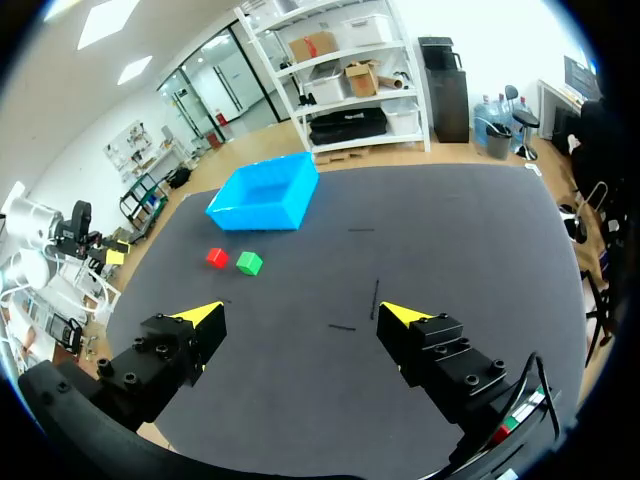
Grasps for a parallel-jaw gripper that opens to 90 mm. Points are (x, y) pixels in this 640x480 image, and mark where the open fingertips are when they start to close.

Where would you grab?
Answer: [[210, 268], [229, 251]]

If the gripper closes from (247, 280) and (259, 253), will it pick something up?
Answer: Yes

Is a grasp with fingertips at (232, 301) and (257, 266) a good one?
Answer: No

